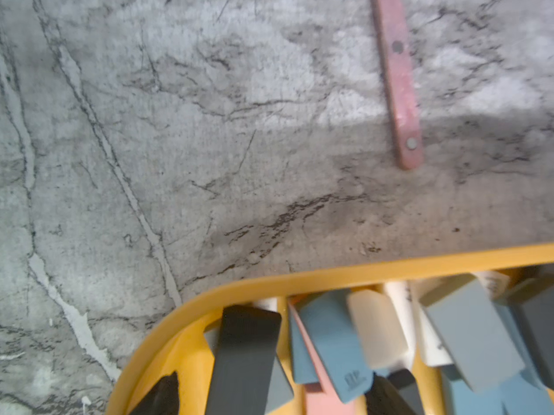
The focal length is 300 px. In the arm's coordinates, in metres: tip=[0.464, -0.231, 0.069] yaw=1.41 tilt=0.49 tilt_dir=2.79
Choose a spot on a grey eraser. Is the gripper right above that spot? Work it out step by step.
Grey eraser: pixel (281, 393)
Where the gripper would land: (263, 368)
Error right in the image ≈ 0.009 m
Error up in the image ≈ -0.018 m
Image right, in the arm's axes = (cos(yaw), sin(yaw)) = (cos(1.41), sin(1.41)) = (0.160, 0.987)
Image up, in the arm's axes = (-sin(yaw), cos(yaw)) = (-0.987, 0.160)
Move = error right × image right + error up × image up = 0.009 × (0.160, 0.987) + (-0.018) × (-0.987, 0.160) = (0.019, 0.006) m
Goal = tip + move = (0.464, -0.231) + (0.019, 0.006) = (0.483, -0.225) m
Distance to move = √(0.019² + 0.006²) = 0.01992 m
Lined up (within 0.02 m)? 0.01992 < 0.02, so yes
